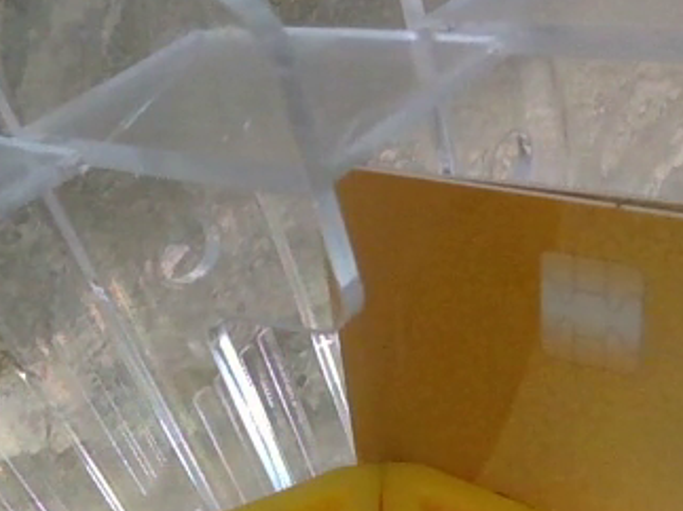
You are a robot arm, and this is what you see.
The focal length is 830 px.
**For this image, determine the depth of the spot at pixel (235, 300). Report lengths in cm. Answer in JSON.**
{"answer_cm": 12.4}

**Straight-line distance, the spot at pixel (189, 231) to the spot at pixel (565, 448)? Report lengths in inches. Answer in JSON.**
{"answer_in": 2.4}

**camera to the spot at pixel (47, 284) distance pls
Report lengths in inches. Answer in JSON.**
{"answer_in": 4.0}

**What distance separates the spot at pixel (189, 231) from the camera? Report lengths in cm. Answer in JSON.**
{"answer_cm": 11.4}

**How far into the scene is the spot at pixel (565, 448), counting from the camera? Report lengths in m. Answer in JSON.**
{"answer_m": 0.075}

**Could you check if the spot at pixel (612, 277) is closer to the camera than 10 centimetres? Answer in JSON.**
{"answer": true}

